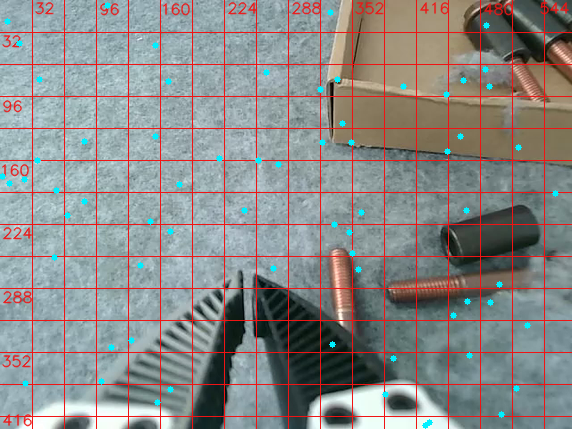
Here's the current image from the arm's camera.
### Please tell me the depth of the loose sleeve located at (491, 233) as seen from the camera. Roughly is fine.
approximately 16 cm

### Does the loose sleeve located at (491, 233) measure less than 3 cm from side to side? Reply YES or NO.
YES

